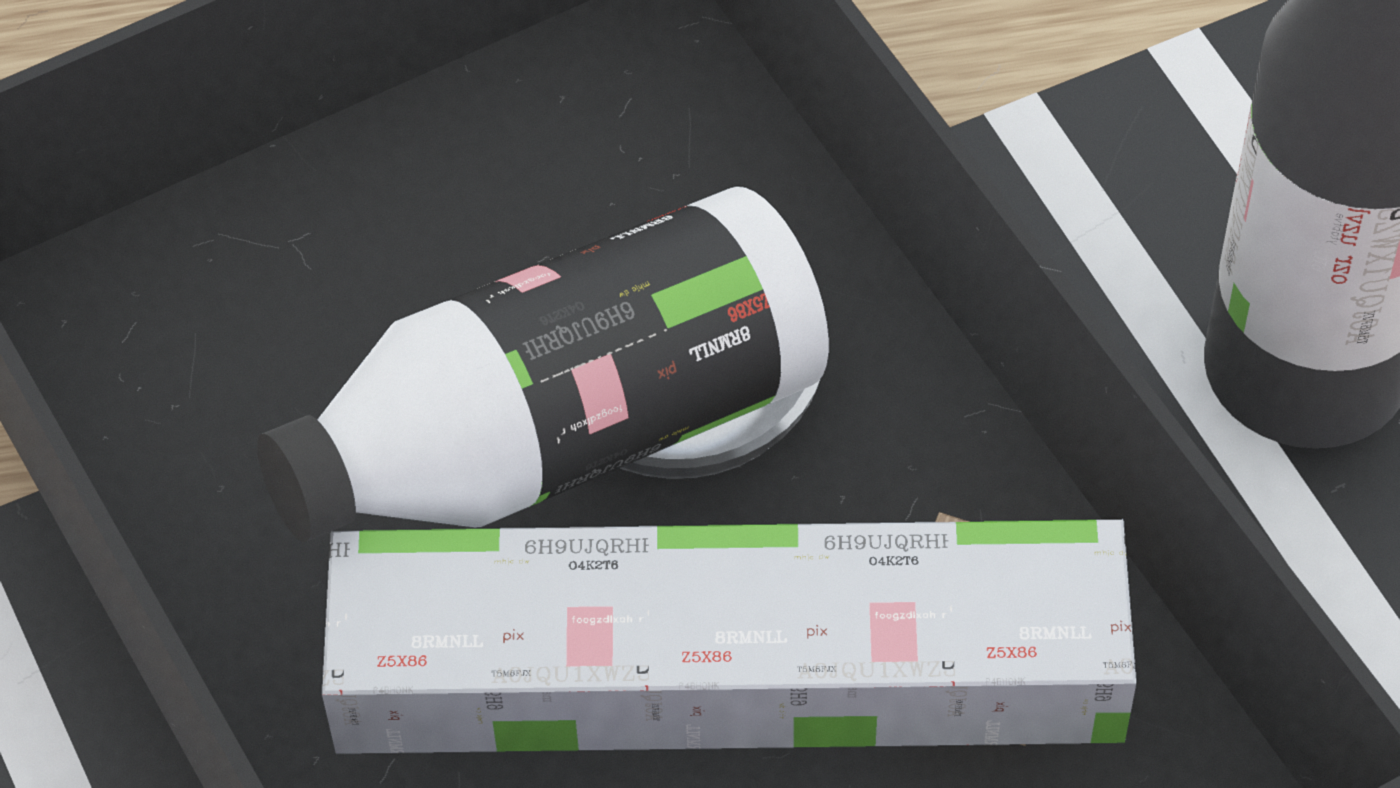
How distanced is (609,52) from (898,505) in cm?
18.5

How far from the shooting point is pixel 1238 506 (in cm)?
93.0

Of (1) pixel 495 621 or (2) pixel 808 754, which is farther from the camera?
(2) pixel 808 754

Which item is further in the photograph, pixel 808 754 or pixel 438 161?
pixel 438 161

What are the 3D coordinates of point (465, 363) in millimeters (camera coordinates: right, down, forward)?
(-60, -8, 916)

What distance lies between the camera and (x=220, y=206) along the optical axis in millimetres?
1076

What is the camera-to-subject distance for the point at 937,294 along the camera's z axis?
105.3 cm

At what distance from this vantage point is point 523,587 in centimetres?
91.6

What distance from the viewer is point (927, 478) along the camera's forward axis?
3.348ft

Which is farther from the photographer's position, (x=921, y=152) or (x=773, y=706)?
(x=921, y=152)

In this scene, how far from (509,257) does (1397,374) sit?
261 millimetres

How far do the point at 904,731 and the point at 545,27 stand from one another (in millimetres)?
294

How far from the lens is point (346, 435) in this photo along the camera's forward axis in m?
0.92

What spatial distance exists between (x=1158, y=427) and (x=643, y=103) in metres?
0.23

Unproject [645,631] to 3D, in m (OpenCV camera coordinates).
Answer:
(-0.014, 0.060, 0.908)

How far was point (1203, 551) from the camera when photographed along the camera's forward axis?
0.96 m

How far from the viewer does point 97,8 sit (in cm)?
112.2
